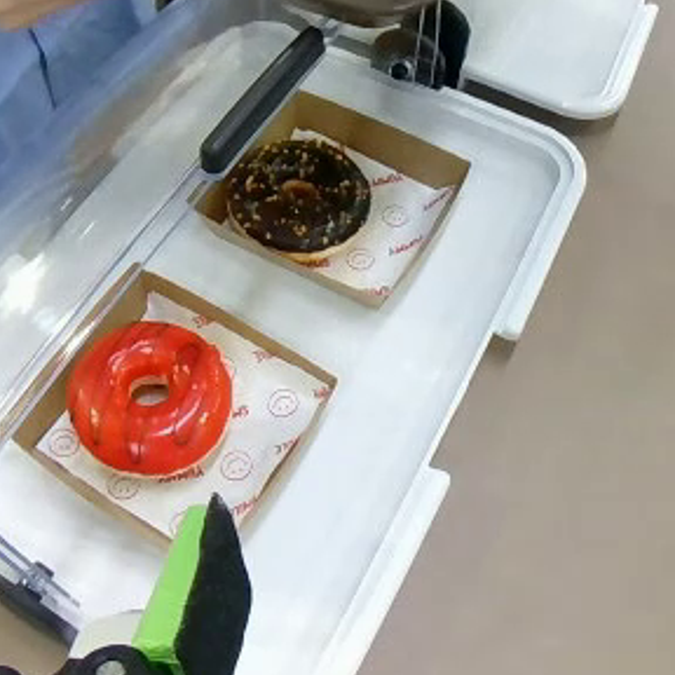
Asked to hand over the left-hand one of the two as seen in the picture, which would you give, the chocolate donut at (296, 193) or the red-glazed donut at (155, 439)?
the red-glazed donut
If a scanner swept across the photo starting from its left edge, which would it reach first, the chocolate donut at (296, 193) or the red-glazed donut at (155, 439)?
the red-glazed donut
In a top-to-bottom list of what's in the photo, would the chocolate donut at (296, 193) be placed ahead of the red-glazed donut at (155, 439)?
yes
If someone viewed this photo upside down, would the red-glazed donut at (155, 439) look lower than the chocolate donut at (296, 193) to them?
no
